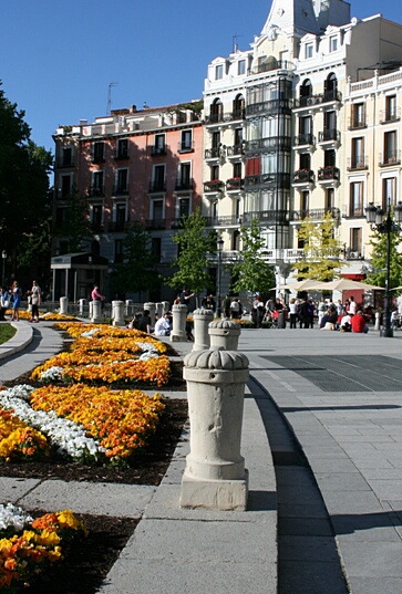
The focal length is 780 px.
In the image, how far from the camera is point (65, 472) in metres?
6.34

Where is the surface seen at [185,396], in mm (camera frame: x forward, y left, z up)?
(10757, 211, -1365)

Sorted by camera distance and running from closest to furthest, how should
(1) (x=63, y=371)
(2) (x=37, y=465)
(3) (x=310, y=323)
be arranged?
(2) (x=37, y=465) → (1) (x=63, y=371) → (3) (x=310, y=323)

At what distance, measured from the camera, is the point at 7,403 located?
338 inches

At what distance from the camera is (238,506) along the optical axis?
513cm

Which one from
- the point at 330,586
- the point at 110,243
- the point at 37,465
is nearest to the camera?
the point at 330,586

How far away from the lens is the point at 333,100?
5164 cm

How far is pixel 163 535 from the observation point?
4620 millimetres

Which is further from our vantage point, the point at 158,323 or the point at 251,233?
the point at 251,233

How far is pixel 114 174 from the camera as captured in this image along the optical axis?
67039 mm

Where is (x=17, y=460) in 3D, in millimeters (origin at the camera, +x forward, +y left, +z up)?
(6678, 1553, -1383)

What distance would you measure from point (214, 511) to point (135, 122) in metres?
63.6

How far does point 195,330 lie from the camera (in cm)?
1417

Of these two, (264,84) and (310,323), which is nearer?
(310,323)

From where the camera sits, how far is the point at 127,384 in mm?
11767

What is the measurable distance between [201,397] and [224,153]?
5552cm

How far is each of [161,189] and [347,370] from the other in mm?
49167

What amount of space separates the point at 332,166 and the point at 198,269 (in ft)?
39.3

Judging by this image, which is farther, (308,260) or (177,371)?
(308,260)

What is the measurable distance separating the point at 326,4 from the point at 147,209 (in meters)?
21.4

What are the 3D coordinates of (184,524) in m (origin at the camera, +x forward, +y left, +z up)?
(4.83, 0.10, -1.40)

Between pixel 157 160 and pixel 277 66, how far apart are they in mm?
13347

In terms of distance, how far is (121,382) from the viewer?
11981 millimetres
